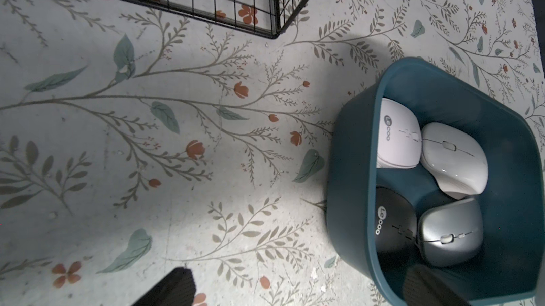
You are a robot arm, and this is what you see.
in-hand camera vertical offset from the tool axis to the dark teal storage box @ (x=495, y=278) (mm) = down 111
end effector tip to the branded white mouse @ (x=452, y=157) distance (mm) = 219
the black mouse @ (x=396, y=220) ahead of fingertips along the tool axis (mm) = 78
forward gap from the fingertips along the gripper's axis to the grey mouse @ (x=450, y=224) (mm) = 104
lateral move to align with the grey mouse @ (x=450, y=224) (mm) = right 153
